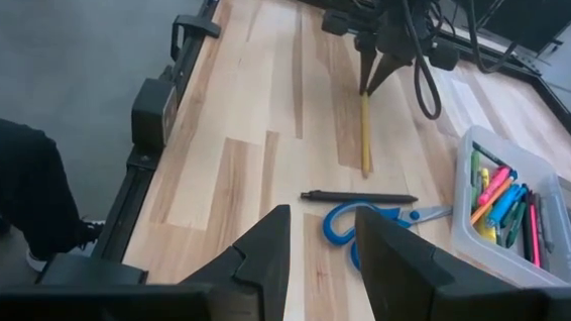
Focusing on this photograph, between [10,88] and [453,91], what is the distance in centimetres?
158.2

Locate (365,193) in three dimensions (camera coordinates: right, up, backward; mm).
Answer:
(88, -36, -356)

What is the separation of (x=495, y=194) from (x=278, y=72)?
1.061 ft

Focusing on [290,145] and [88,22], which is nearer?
[290,145]

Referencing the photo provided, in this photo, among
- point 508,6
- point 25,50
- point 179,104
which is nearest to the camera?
point 179,104

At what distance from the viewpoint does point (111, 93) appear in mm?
1452

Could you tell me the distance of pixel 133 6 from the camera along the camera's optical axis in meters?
1.915

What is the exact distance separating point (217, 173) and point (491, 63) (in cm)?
70.5

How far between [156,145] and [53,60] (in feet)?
5.103

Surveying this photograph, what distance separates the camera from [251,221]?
0.295 metres

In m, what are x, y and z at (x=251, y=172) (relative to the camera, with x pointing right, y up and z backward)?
(-0.034, -0.012, -0.331)

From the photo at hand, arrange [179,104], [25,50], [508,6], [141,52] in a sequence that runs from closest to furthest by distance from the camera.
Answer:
[179,104] → [25,50] → [141,52] → [508,6]

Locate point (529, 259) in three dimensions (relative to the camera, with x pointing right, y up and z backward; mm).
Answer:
(277, -113, -361)

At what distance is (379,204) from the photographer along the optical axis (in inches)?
14.19

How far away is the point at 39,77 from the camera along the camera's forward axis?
139.1 centimetres

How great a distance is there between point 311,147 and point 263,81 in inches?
4.69

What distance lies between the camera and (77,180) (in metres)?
1.152

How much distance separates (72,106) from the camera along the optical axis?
1.346 metres

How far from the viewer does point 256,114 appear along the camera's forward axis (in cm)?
38.8

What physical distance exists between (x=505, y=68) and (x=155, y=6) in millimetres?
1934

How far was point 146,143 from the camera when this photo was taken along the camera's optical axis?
29.4 cm

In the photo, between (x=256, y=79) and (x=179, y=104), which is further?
(x=256, y=79)

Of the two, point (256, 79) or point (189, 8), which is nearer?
point (256, 79)
